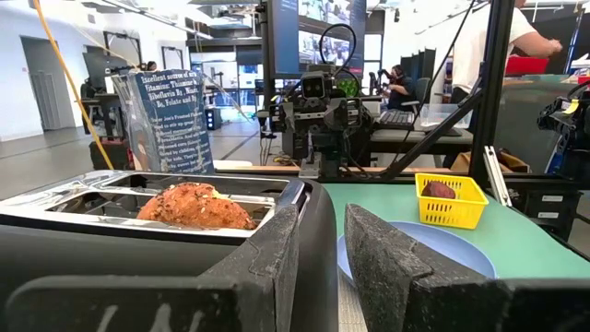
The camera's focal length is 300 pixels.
distance camera the spot at <372, 134>
No need to be exact. roughly 1148 mm
Which is the closer of the two, the spot at <401, 47> or the spot at <173, 190>? the spot at <173, 190>
Which of the spot at <324, 59> or the spot at <175, 241> is the shorter distance from the camera? the spot at <175, 241>
Work out how far the spot at <128, 176> is from the camera's viewpoint. No need to be exact. roughly 249 mm
Not the pixel distance, the real one: how far is the spot at <54, 247> from the spot at <372, 134>? No need to be exact. roughly 1093 mm
What's the depth to the spot at <54, 247>? No need to be exact. roughly 153 mm
